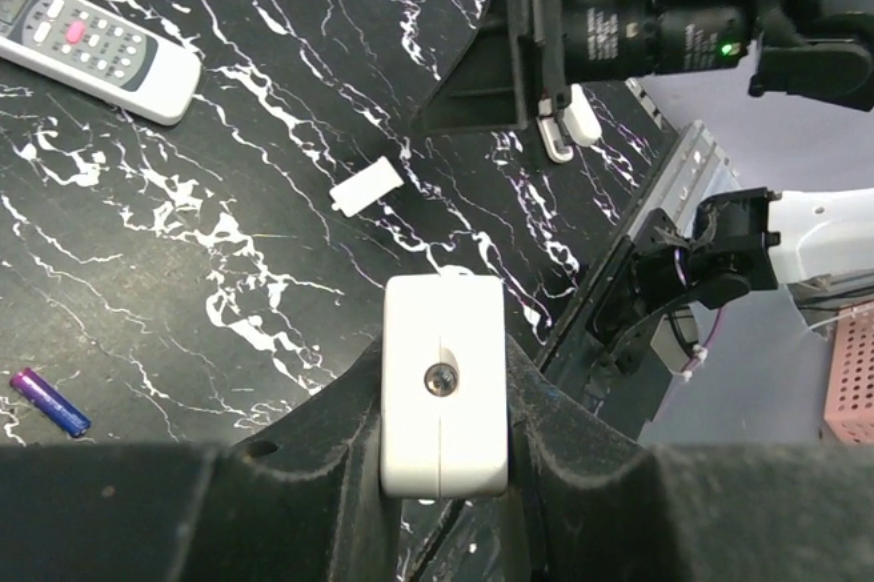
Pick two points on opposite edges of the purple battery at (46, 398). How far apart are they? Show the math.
True size ≈ 4.3 cm
Endpoints: (18, 374), (86, 432)
Size in pixels = √((86 - 18)² + (432 - 374)²) = 89 px
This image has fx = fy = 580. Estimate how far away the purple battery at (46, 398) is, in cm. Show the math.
Distance from the camera = focal length · true size / size in pixels = 580 · 4.3 / 89 = 28.0 cm
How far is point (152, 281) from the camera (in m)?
0.339
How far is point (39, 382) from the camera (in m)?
0.288
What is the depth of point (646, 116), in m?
0.702
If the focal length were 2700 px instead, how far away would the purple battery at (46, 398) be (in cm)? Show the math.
Distance from the camera = focal length · true size / size in pixels = 2700 · 4.3 / 89 = 130.4 cm
